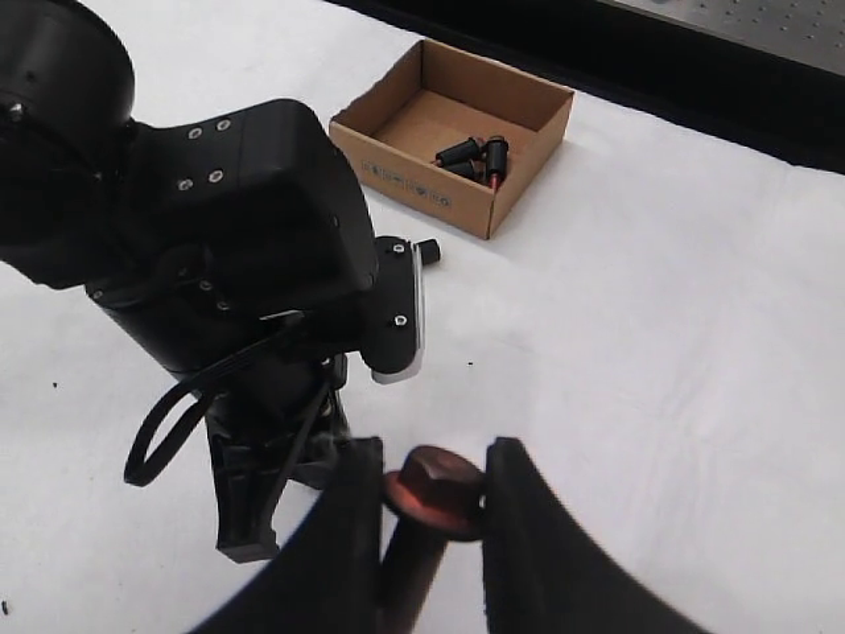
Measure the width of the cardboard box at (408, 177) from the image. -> 16.4 centimetres.
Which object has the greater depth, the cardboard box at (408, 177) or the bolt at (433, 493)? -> The cardboard box.
